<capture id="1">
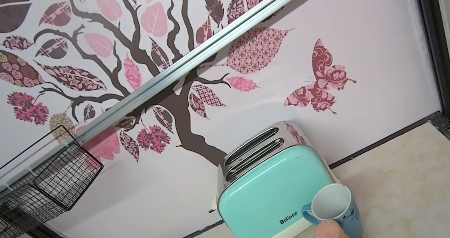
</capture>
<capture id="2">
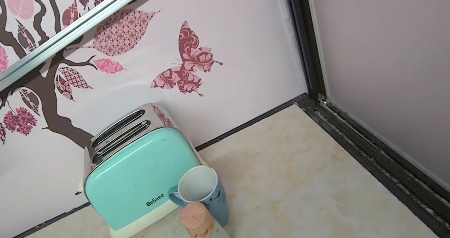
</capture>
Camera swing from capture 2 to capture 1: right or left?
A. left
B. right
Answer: A
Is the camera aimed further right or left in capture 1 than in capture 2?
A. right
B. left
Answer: B
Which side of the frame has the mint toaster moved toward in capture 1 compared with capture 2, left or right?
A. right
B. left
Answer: A
